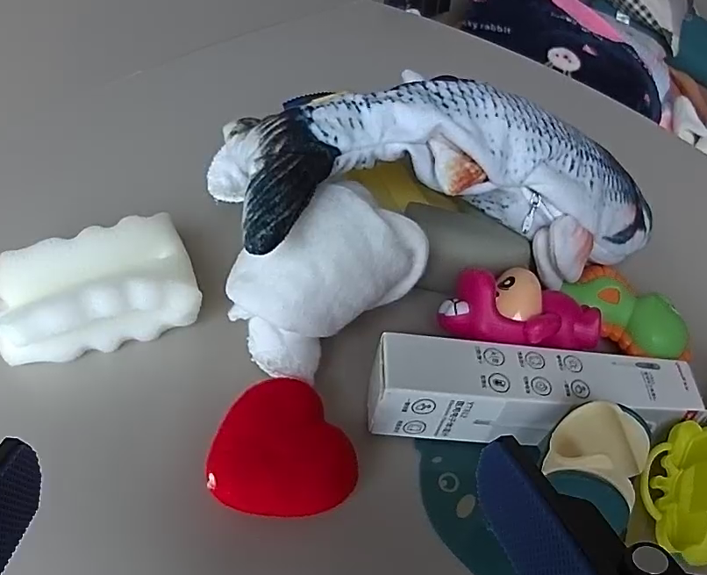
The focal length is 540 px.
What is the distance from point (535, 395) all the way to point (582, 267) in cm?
7.3

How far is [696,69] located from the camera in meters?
1.477

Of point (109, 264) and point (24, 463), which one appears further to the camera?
point (109, 264)

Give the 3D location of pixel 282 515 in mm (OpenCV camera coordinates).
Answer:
(-20, 70, 156)

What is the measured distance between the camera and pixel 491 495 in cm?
10.6

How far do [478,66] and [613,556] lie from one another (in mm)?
456

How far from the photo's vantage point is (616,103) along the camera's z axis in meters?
0.459

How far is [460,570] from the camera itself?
6.32 inches

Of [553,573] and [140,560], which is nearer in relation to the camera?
[553,573]

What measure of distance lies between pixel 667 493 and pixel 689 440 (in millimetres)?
24

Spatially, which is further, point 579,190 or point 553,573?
point 579,190

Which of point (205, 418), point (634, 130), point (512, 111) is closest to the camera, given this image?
point (205, 418)

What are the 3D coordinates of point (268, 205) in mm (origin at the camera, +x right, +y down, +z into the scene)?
(-25, -25, 160)

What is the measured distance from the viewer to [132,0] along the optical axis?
329 mm

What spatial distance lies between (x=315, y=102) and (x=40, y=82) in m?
0.229

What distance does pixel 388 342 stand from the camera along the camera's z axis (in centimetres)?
18.7

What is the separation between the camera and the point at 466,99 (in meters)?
0.206

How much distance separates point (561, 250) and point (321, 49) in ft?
0.997

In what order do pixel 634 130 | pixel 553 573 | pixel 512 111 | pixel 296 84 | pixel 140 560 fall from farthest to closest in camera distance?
pixel 634 130
pixel 296 84
pixel 512 111
pixel 140 560
pixel 553 573

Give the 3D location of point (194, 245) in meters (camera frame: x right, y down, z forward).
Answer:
(-0.074, -0.020, 0.245)

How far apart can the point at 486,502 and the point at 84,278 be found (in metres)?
0.156

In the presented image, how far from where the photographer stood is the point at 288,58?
0.409m

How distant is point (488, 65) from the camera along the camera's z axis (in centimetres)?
45.9
